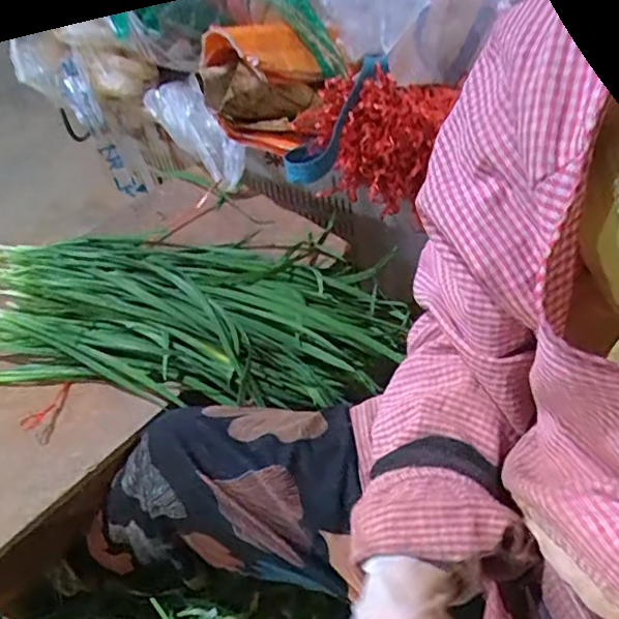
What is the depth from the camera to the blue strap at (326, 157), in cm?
66.3
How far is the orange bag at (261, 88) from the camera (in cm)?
76.0
